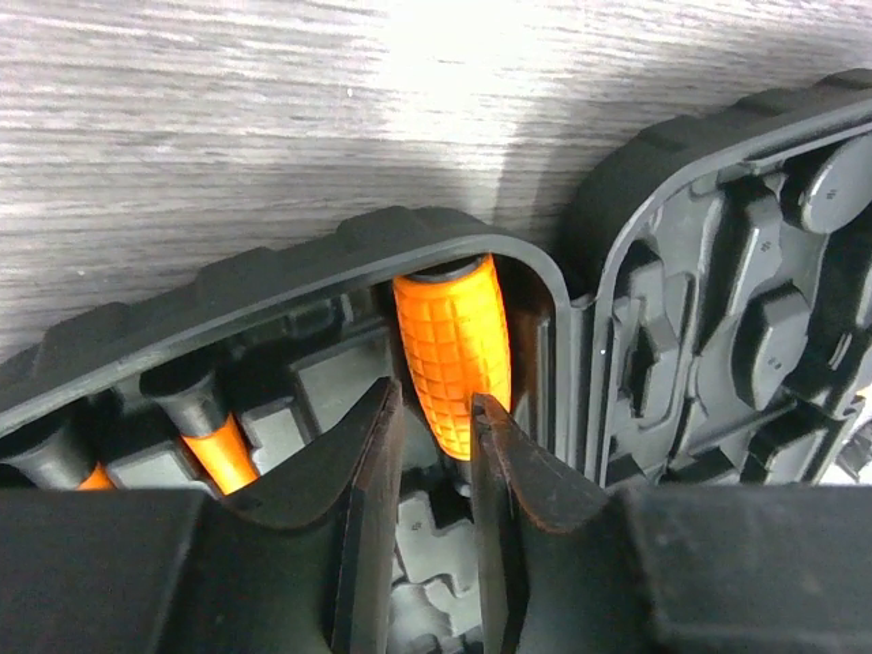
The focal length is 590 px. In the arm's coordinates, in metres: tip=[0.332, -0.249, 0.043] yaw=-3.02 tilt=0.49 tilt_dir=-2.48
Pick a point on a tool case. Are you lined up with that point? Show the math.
Tool case: pixel (707, 309)
Spot straight below the gripper: (430, 398)
Error right in the picture ≈ 0.111 m
Error up in the picture ≈ -0.014 m, after correcting for the viewing angle (in raw pixels, the point is above the landing spot)
Picture right, in the arm's axes = (cos(yaw), sin(yaw)) = (cos(-3.02), sin(-3.02)) = (-0.993, -0.121)
Picture up, in the arm's axes = (-sin(yaw), cos(yaw)) = (0.121, -0.993)
Move = error right × picture right + error up × picture up = 0.111 × (-0.993, -0.121) + (-0.014) × (0.121, -0.993) = (-0.112, 0.000) m
Target = tip + move = (0.332, -0.249) + (-0.112, 0.000) = (0.220, -0.249) m
Length of the move = √((-0.112)² + 0.000²) = 0.112 m
Lined up (within 0.02 m)? 0.112 ≥ 0.02, so no
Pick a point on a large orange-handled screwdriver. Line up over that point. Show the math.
Large orange-handled screwdriver: pixel (451, 312)
Spot straight below the gripper: (430, 398)
Error right in the picture ≈ 0.004 m
Error up in the picture ≈ 0.026 m
Picture right, in the arm's axes = (cos(yaw), sin(yaw)) = (cos(-3.02), sin(-3.02)) = (-0.993, -0.121)
Picture up, in the arm's axes = (-sin(yaw), cos(yaw)) = (0.121, -0.993)
Move = error right × picture right + error up × picture up = 0.004 × (-0.993, -0.121) + 0.026 × (0.121, -0.993) = (-0.001, -0.026) m
Target = tip + move = (0.332, -0.249) + (-0.001, -0.026) = (0.331, -0.275) m
Length of the move = √((-0.001)² + (-0.026)²) = 0.026 m
Lined up before moving (within 0.02 m)? 0.026 ≥ 0.02, so no
